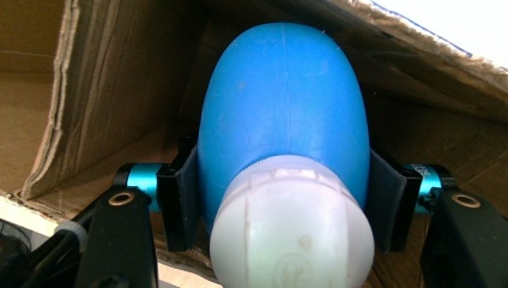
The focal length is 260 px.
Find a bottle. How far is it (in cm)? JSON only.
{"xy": [283, 141], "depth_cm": 7.4}
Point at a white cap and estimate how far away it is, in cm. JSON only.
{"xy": [291, 241], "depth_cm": 5.3}
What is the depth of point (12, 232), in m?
1.06
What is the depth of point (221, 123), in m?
0.08
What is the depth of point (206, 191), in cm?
8.5
